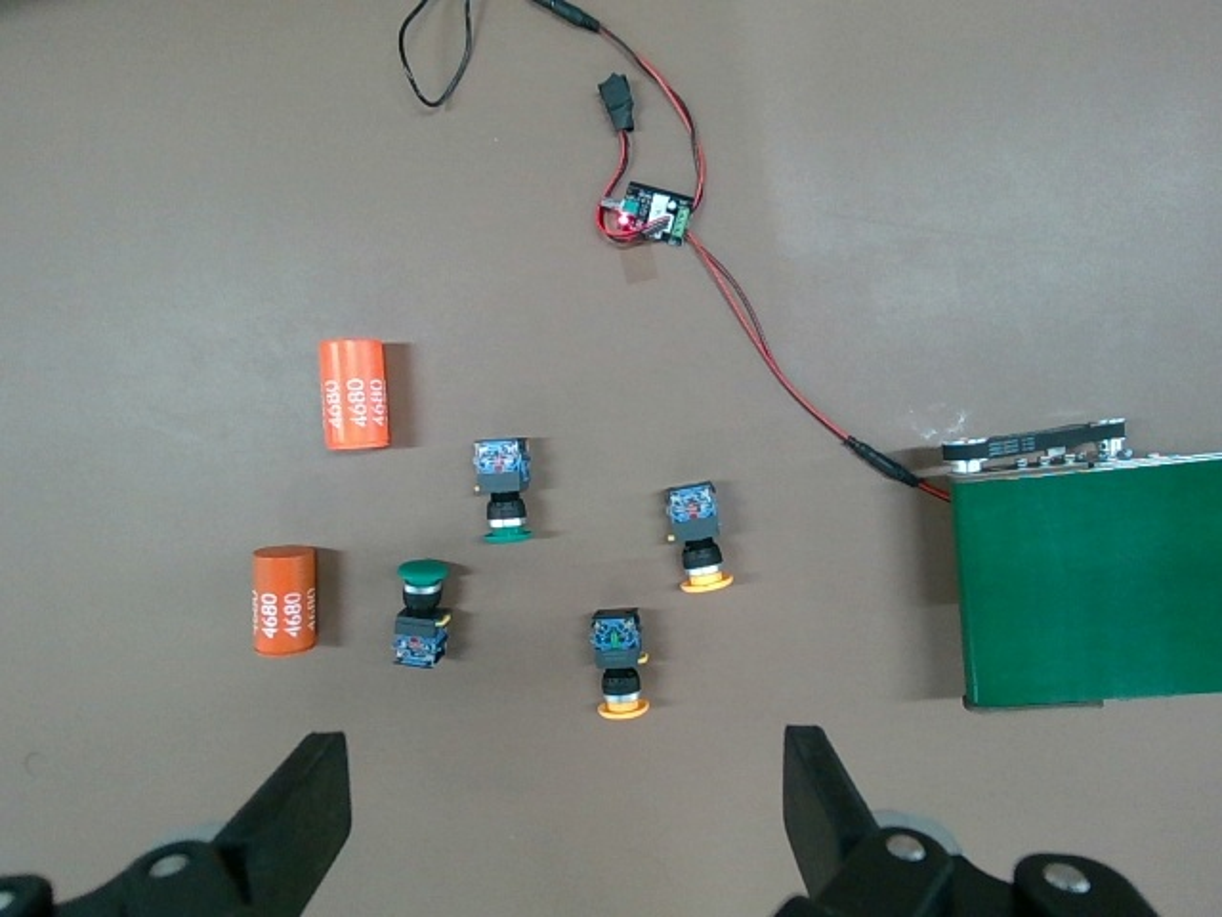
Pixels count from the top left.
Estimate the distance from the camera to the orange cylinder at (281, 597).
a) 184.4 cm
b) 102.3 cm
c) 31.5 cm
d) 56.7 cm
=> d
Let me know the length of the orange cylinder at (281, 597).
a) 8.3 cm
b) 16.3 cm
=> a
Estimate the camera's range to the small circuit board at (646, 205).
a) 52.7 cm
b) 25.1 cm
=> a
